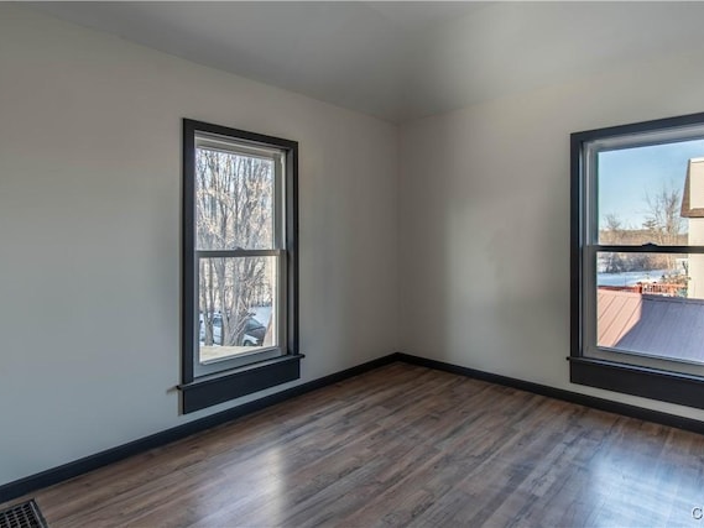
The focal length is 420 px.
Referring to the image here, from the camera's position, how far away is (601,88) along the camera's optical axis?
10.3ft

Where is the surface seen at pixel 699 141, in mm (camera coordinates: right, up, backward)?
(2299, 810, -2845)

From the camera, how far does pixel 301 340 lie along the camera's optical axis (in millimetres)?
3501

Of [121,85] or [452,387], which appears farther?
[452,387]

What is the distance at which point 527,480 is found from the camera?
88.6 inches

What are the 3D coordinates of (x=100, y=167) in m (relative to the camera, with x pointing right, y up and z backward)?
(-1.41, 0.54, -2.36)

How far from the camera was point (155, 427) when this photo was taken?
2605 mm

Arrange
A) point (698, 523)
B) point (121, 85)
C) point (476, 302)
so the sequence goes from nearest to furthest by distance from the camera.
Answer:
point (698, 523) → point (121, 85) → point (476, 302)

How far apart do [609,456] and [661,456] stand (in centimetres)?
29

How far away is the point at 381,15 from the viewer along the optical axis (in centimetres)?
274

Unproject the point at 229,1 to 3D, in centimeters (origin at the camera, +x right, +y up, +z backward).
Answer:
(-69, 147, -237)

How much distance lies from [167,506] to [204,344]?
43.4 inches

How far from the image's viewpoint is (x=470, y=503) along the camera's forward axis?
80.9 inches

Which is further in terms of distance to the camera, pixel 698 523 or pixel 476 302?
pixel 476 302

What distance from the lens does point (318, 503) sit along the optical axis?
6.73 feet

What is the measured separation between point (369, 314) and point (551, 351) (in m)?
1.62

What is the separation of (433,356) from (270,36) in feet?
10.2

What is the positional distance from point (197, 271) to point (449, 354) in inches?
97.3

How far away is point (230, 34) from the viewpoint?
8.48 feet

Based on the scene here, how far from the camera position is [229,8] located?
7.90 feet

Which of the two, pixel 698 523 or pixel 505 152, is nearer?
pixel 698 523

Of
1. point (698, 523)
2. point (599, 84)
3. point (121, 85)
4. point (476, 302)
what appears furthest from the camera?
point (476, 302)

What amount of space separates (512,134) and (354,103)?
139 centimetres
